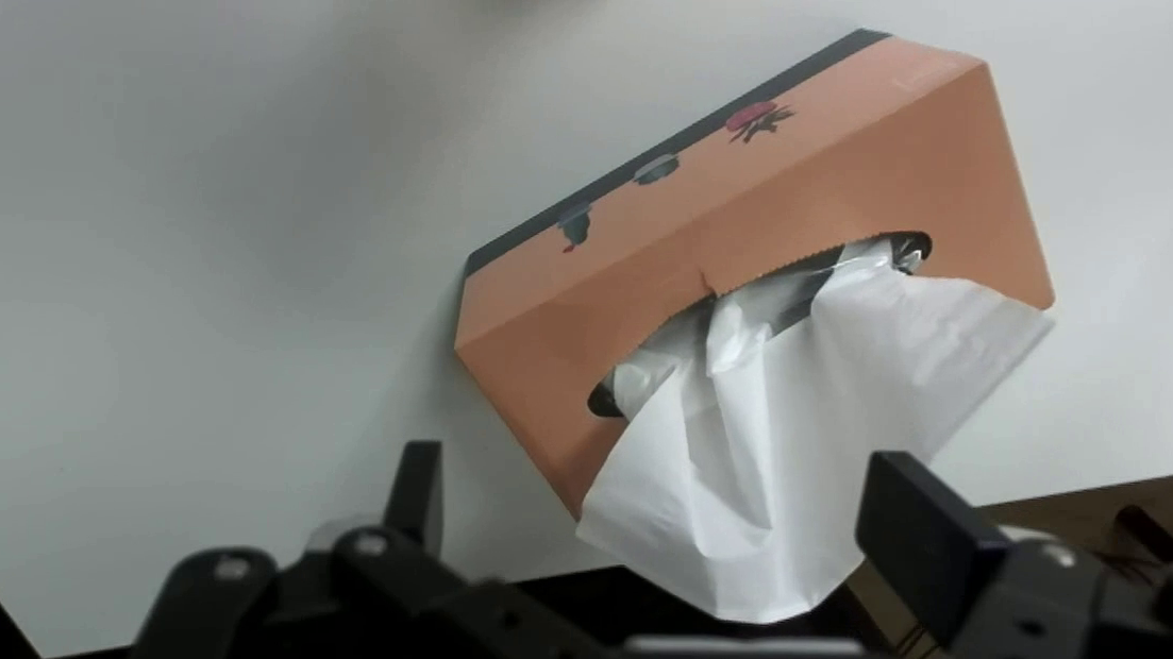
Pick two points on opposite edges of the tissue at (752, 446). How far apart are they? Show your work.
Real size ≈ 16.1 cm
Opposite edges: (647, 577), (896, 269)
Size in pixels = √((896 − 647)² + (577 − 269)²) = 396 px
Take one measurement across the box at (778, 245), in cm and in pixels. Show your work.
Real size ≈ 23.6 cm
Opposite edges: (476, 380), (1010, 143)
Size in pixels = √((1010 − 476)² + (380 − 143)²) = 584 px
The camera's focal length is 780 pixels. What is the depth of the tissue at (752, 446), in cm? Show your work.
Distance = focal length × real size ÷ size in pixels = 780 × 16.1 ÷ 396 = 31.7 cm
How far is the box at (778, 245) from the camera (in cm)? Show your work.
Distance = focal length × real size ÷ size in pixels = 780 × 23.6 ÷ 584 = 31.5 cm
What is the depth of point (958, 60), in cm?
30.0
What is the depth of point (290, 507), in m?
0.56
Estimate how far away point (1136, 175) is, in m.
0.44
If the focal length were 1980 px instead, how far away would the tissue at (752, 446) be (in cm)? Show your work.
Distance = focal length × real size ÷ size in pixels = 1980 × 16.1 ÷ 396 = 80.5 cm
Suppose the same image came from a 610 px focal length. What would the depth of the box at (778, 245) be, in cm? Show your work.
Distance = focal length × real size ÷ size in pixels = 610 × 23.6 ÷ 584 = 24.7 cm
